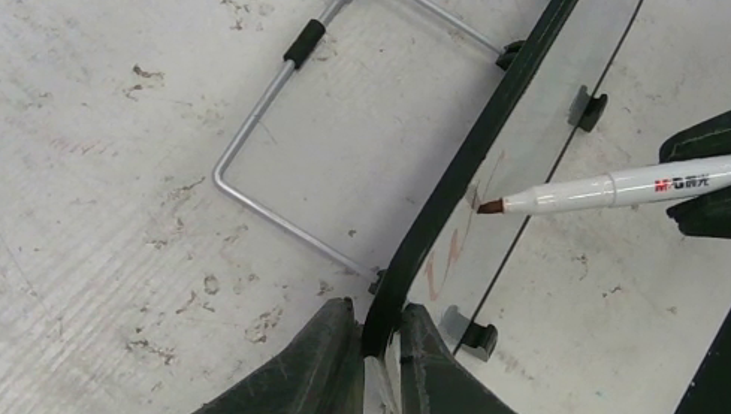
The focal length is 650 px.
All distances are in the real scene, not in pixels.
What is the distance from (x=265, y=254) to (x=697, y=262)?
280mm

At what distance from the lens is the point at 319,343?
0.112 meters

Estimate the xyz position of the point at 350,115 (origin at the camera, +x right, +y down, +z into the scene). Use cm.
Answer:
(-0.7, -4.9, 35.3)

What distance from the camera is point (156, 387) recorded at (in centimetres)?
29.5

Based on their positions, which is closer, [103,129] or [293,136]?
[103,129]

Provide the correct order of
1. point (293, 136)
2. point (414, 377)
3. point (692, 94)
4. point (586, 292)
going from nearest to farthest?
point (414, 377)
point (293, 136)
point (586, 292)
point (692, 94)

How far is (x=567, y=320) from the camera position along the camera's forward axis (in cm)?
37.0

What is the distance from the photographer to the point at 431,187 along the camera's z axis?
35.7 centimetres

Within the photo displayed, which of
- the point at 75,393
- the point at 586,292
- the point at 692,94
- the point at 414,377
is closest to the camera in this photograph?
the point at 414,377

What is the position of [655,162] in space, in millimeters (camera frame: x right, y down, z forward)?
(190, -29, 415)

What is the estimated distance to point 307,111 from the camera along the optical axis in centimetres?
34.6

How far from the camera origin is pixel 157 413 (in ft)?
0.963

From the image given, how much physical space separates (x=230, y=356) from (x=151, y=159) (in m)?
0.102

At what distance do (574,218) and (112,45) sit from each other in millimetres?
271

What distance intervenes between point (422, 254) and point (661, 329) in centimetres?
32.2

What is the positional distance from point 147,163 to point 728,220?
252 millimetres

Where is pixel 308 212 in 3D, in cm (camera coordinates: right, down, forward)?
(-2.9, 0.3, 33.5)

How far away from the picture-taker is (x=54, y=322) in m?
0.289

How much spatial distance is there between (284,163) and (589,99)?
20.4 cm

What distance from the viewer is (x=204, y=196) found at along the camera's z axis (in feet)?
1.054

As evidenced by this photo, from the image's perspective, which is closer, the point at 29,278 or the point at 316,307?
the point at 29,278

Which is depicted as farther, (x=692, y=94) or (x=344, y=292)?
(x=692, y=94)

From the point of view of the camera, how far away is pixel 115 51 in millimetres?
324
